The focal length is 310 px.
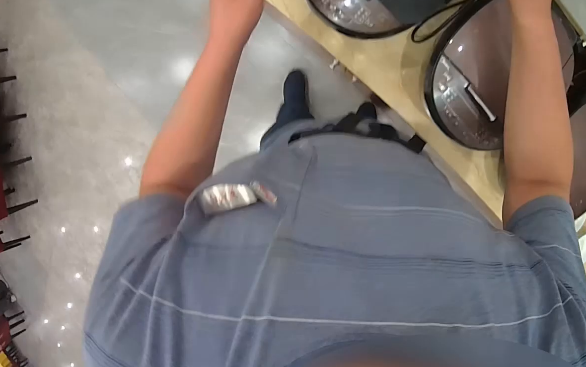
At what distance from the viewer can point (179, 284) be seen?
0.673 feet

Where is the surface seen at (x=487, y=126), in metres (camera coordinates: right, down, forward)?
(0.302, -0.081, 0.399)

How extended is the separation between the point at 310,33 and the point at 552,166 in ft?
1.637

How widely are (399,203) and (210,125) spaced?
0.259m

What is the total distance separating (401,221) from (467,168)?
1.464 feet

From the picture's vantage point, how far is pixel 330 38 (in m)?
0.557

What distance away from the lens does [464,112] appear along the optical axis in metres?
0.399

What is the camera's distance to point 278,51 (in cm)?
131.6

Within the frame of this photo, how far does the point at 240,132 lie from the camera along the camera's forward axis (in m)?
1.393

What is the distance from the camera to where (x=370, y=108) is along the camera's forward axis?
1.316 m

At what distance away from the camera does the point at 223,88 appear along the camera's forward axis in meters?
0.382

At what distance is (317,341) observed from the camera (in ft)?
0.560

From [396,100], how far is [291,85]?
2.680 ft

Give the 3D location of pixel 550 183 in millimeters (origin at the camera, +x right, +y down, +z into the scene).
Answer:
(295, 12, 260)

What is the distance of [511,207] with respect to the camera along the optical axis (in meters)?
0.314

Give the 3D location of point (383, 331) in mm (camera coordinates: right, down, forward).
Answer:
(54, 96, 172)
